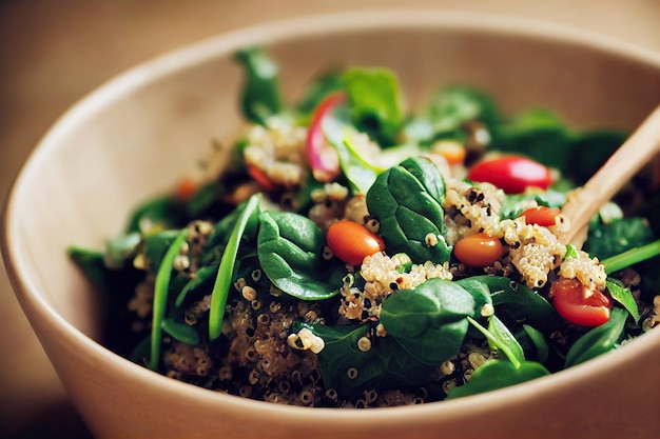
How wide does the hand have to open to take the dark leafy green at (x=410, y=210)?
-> 0.025 m.
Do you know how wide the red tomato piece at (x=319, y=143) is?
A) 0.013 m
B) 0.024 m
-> A)
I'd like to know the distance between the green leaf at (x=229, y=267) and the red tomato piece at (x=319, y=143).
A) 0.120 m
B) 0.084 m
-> B)
